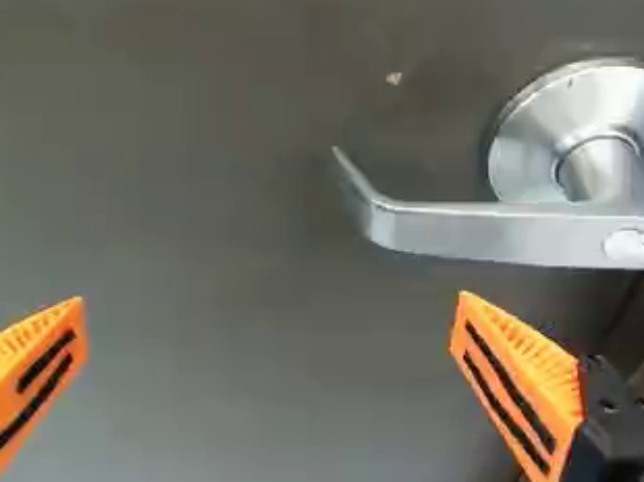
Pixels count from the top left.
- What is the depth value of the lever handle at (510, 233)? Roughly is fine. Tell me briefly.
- Approximately 206 mm.
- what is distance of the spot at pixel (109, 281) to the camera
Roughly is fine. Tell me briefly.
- The depth is 332 mm.
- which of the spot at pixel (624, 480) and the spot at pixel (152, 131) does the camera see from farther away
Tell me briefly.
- It's the spot at pixel (152, 131).
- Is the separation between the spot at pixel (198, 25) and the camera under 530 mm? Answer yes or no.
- Yes.
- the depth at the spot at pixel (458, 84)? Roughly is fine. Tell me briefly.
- 235 mm from the camera.
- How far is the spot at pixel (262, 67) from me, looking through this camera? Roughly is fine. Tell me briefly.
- Depth: 231 mm.
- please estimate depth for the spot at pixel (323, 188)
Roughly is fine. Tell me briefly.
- Estimated at 275 mm.
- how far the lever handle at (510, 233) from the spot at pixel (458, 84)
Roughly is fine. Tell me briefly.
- It's about 76 mm.
